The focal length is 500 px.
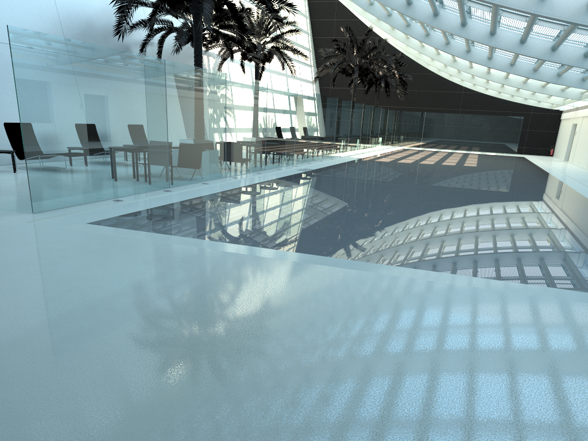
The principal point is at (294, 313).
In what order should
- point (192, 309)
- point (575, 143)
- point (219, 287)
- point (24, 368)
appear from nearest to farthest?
point (24, 368), point (192, 309), point (219, 287), point (575, 143)

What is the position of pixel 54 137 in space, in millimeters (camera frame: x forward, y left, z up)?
(8130, 3884, 2860)

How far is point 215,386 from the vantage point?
321 centimetres

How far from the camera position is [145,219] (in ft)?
27.0

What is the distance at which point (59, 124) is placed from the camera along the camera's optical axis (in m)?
8.18

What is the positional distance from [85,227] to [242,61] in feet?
71.6

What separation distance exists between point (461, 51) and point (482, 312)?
20.9 m

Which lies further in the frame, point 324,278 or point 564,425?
point 324,278

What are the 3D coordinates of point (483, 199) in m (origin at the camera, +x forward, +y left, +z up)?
(12.82, -4.86, 2.92)

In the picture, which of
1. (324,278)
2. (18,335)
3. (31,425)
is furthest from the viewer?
(324,278)

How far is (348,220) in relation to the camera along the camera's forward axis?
9.13 metres

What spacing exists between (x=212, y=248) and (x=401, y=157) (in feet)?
79.0

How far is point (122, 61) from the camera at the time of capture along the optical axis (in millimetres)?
9309

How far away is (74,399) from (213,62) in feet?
85.9

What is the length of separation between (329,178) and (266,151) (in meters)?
2.42

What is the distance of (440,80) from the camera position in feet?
127

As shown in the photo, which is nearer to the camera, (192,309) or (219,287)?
(192,309)

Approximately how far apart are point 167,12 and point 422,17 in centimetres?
859

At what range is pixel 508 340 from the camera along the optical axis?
4.15m

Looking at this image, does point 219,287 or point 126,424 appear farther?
point 219,287

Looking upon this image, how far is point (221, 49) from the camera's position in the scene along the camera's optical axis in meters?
23.1

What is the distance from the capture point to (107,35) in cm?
1819

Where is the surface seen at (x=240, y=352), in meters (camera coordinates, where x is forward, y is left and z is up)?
(3.68, 0.39, -0.29)
